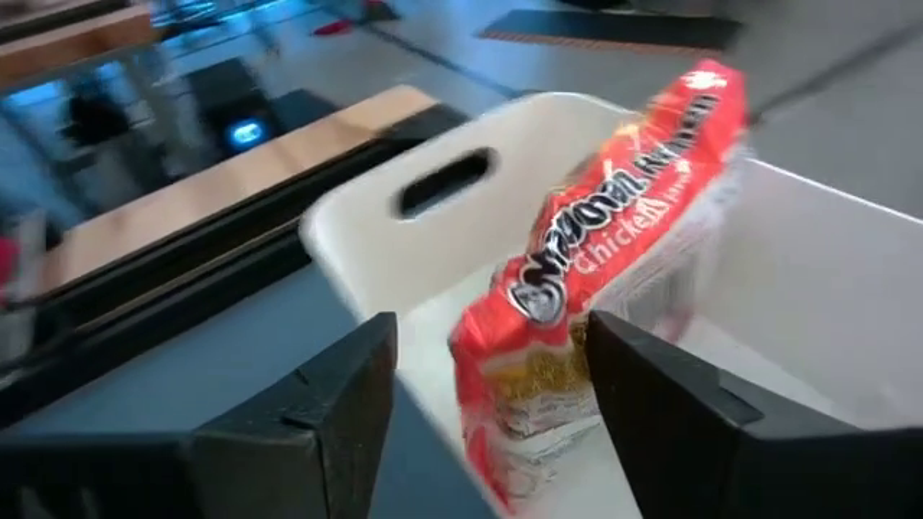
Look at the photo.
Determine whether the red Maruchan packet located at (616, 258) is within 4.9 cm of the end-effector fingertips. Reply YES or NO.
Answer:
YES
